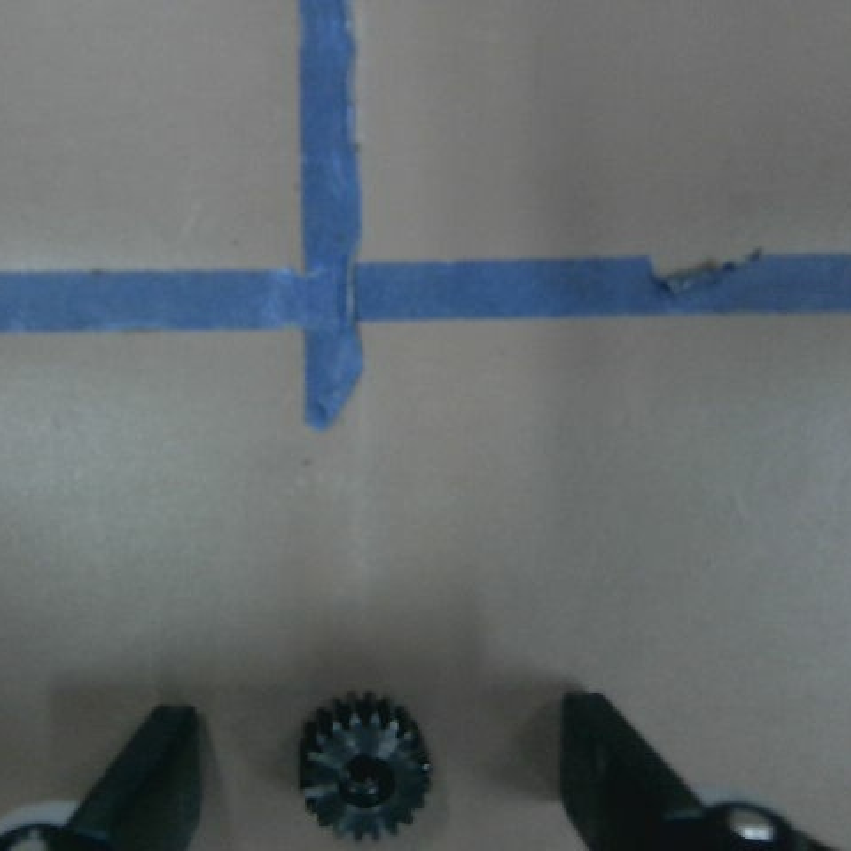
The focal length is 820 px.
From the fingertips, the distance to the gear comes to 2.1 cm.
